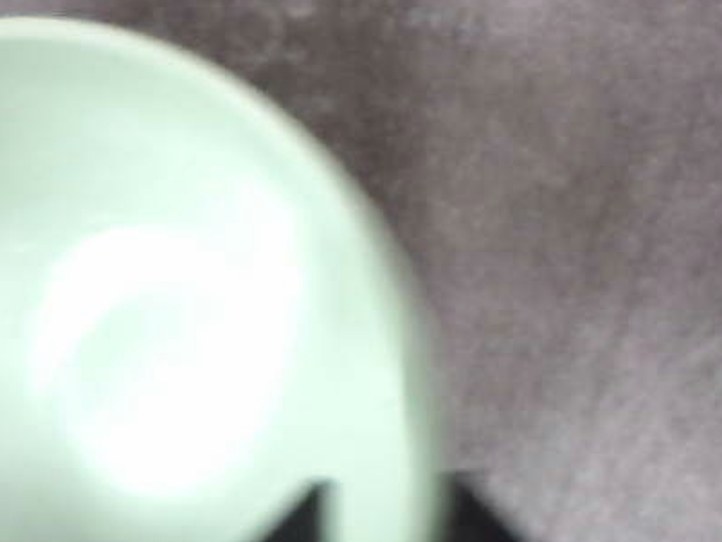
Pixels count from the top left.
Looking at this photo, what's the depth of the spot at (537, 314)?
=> From where the picture was taken, the spot at (537, 314) is about 16.3 cm away.
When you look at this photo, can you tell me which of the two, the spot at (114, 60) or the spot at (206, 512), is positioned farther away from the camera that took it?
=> Depth comparison of the spot at (114, 60) and the spot at (206, 512): the farther is the spot at (206, 512).
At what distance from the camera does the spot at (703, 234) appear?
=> The depth of the spot at (703, 234) is 15.6 cm.
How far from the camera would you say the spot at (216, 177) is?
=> The range from the camera to the spot at (216, 177) is 15.9 cm.
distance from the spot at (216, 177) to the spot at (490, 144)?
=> Between the spot at (216, 177) and the spot at (490, 144), the distance is 5.5 cm.
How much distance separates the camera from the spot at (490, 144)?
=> The spot at (490, 144) lies at roughly 16.4 cm from the camera.
